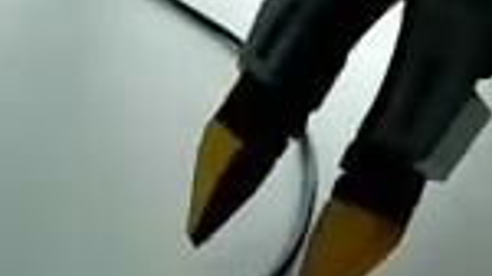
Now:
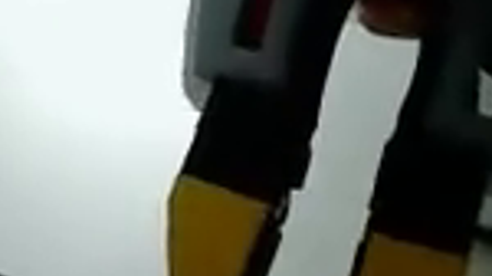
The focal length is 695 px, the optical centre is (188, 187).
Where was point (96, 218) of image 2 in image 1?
hidden
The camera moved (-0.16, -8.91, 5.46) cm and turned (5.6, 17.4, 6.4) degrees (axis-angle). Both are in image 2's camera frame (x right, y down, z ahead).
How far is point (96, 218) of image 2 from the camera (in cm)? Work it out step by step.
Same point in image 1: hidden, so can't triangulate
Depth by eye ≈ 47.7 cm
